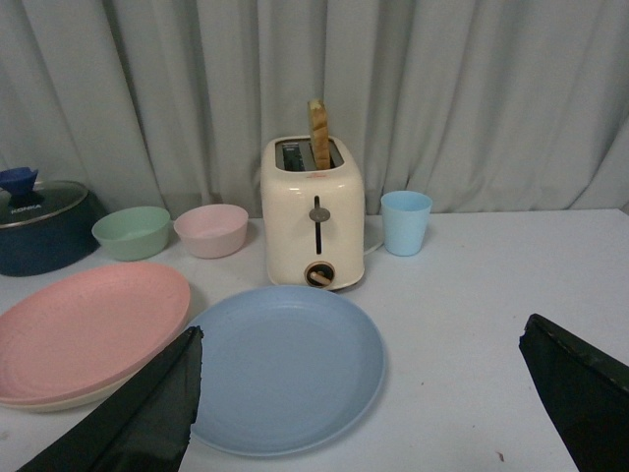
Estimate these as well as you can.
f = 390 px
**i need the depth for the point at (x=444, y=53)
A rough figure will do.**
roughly 56 centimeters

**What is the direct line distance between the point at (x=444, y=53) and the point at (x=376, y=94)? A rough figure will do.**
roughly 11 centimeters

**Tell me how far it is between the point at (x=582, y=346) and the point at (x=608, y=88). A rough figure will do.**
roughly 71 centimeters

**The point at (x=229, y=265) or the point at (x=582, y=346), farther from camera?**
the point at (x=229, y=265)

